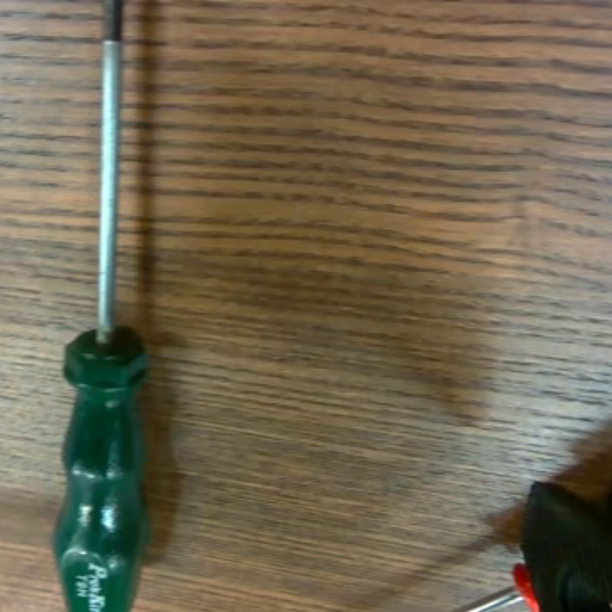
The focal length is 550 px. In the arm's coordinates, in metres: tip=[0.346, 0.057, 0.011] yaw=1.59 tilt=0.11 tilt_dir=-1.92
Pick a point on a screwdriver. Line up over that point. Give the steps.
Screwdriver: pixel (101, 529)
Going straight down, the gripper lands at: (264, 423)
Offset right in the picture: about -0.032 m
Offset up in the picture: about -0.018 m
Picture right, in the arm's axes = (cos(yaw), sin(yaw)) = (cos(1.59), sin(1.59)) = (-0.019, 1.000)
Picture up, in the arm's axes = (-sin(yaw), cos(yaw)) = (-1.000, -0.019)
Move = offset right * picture right + offset up * picture up = -0.032 * (-0.019, 1.000) + (-0.018) * (-1.000, -0.019) = (0.019, -0.032) m
New position = tip + move = (0.346, 0.057) + (0.019, -0.032) = (0.365, 0.025) m
Length of the move = sqrt(0.019^2 + (-0.032)^2) = 0.037 m
Already lined up (within 0.02 m)? 0.037 >= 0.02, so no
